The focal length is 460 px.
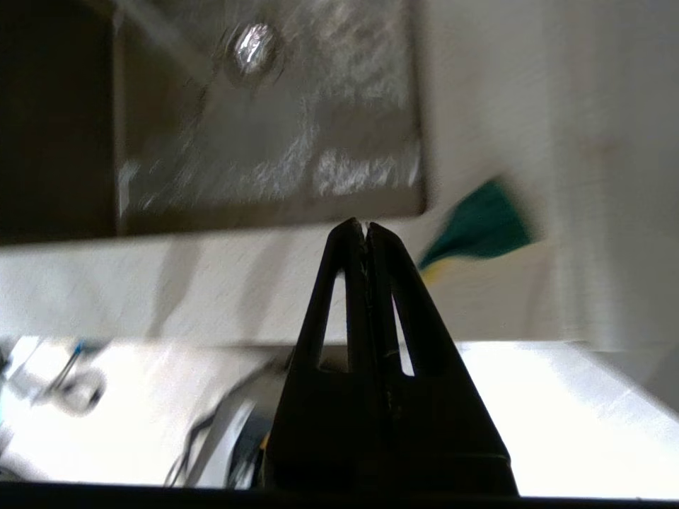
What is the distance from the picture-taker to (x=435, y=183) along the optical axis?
0.373 metres

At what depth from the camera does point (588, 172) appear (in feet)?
1.052

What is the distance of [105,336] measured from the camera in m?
0.455

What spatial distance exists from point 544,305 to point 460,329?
63 mm

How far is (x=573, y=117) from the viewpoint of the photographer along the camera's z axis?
33.1cm

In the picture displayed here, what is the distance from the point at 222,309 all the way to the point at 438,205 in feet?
0.698

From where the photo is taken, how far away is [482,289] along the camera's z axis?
354mm

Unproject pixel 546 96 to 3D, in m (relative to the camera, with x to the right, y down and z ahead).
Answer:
(0.158, -0.121, 0.354)

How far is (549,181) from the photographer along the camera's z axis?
34.9cm

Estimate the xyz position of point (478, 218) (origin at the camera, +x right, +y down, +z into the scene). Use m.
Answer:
(0.108, -0.028, 0.361)

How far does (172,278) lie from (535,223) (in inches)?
12.69

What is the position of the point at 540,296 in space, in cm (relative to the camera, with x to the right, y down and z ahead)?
(14.9, 3.1, 34.4)

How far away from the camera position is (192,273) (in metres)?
0.427

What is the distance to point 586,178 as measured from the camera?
32.1cm

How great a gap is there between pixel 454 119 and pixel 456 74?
0.123ft

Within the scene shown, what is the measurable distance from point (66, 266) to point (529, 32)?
0.491 m

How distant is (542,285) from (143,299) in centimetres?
35.8

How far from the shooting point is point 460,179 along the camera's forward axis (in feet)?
1.206
